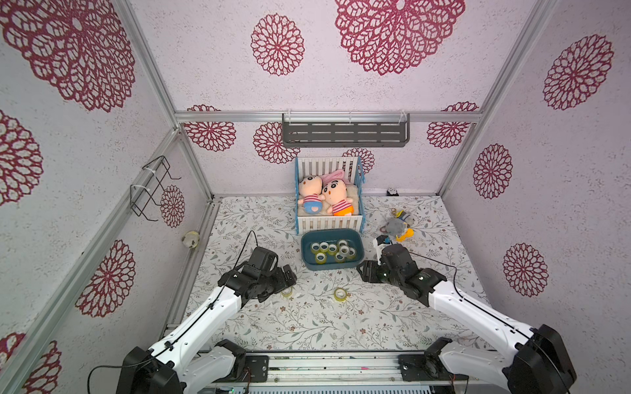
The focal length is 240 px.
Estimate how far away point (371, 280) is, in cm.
73.2
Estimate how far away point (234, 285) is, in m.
0.56
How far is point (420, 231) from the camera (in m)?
1.10
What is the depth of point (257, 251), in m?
0.64
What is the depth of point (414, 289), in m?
0.58
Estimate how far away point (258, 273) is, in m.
0.62
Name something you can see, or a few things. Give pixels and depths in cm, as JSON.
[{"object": "grey plush keychain toy", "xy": [394, 226], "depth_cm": 103.6}, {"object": "small yellow white plush ball", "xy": [191, 238], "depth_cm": 104.7}, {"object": "plush doll blue shorts", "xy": [311, 189], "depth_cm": 108.2}, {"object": "plush doll orange shorts", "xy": [335, 194], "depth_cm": 104.1}]
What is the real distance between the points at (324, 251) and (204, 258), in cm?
49.7
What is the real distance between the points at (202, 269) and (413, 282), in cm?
79.4
